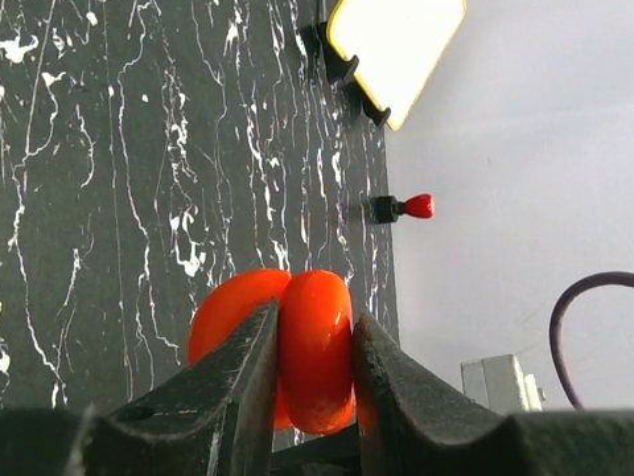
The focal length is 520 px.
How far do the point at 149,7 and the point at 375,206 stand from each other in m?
0.481

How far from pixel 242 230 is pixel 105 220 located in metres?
0.136

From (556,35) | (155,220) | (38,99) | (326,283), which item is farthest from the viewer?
(556,35)

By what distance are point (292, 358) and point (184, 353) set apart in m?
0.197

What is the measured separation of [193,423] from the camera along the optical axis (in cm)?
6.8

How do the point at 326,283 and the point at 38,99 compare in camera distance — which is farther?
the point at 38,99

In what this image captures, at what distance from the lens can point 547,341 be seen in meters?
0.765

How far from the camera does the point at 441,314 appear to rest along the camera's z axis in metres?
0.824

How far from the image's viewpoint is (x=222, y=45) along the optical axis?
0.384 m

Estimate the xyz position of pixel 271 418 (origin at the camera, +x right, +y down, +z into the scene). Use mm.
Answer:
(-11, 44, 124)

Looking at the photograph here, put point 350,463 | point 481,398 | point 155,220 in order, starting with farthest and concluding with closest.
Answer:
point 155,220
point 350,463
point 481,398

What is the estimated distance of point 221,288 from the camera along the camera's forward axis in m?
0.158

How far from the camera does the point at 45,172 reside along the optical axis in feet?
0.761

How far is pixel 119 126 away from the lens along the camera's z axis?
0.278 meters

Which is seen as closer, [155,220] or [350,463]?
[350,463]

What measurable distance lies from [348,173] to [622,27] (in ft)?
1.524

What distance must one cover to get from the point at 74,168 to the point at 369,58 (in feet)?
1.428

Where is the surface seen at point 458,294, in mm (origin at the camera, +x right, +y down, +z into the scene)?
(224, 89, 814)

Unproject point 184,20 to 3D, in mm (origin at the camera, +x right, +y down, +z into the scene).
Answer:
(-87, -143, 342)

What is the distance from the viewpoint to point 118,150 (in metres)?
0.275

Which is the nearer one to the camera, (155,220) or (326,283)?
(326,283)

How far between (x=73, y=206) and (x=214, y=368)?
18.1 centimetres

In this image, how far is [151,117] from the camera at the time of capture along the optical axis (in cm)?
30.3
